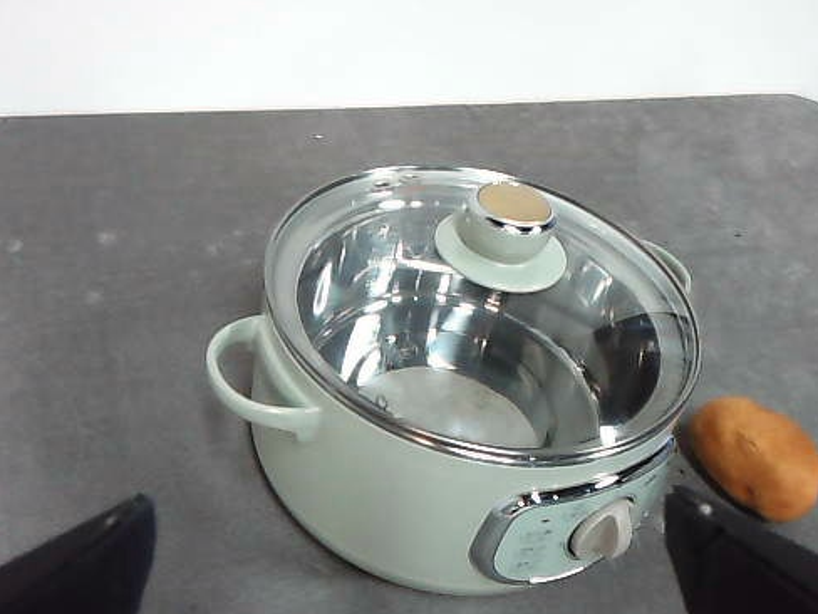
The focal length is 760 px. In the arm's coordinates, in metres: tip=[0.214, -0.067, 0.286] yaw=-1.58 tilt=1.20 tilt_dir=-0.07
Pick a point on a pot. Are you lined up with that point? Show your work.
Pot: pixel (416, 480)
Where the gripper would land if lowered vertically: below the picture
Gap right in the picture ≈ 0.028 m
Gap up in the picture ≈ 0.140 m
Picture right, in the arm's axes = (cos(yaw), sin(yaw)) = (cos(-1.58), sin(-1.58)) = (-0.009, -1.000)
Picture up, in the arm's axes = (-sin(yaw), cos(yaw)) = (1.000, -0.009)
Move = gap right · picture right + gap up · picture up = 0.028 · (-0.009, -1.000) + 0.140 · (1.000, -0.009) = (0.140, -0.029) m
New position = tip + move = (0.214, -0.067) + (0.140, -0.029) = (0.354, -0.096) m
Distance to move = √(0.140² + (-0.029)²) = 0.143 m
Lined up (within 0.02 m)? 0.143 ≥ 0.02, so no
